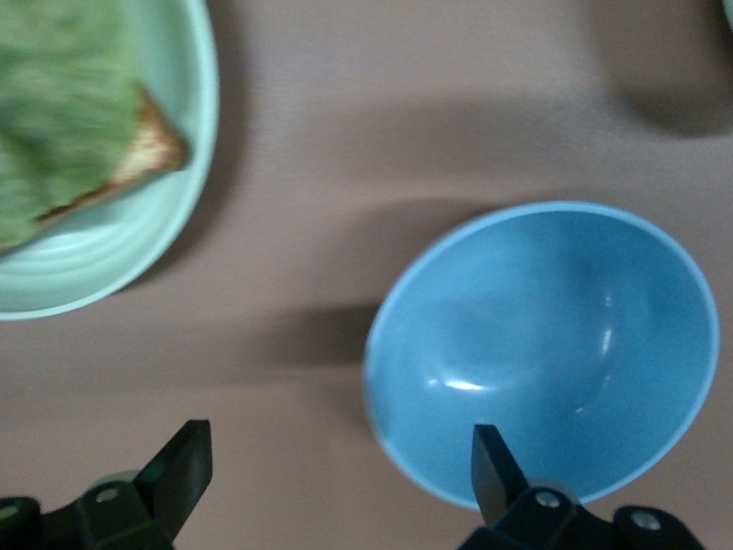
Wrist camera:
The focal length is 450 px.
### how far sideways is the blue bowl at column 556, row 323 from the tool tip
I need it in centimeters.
10.1 cm to the right.

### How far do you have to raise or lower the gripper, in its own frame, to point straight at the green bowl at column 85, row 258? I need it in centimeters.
6.9 cm up.

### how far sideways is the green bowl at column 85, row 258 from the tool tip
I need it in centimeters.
12.0 cm to the left.

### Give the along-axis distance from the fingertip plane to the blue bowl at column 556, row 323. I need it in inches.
2.1 in.

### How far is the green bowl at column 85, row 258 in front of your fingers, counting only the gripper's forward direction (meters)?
0.043 m.

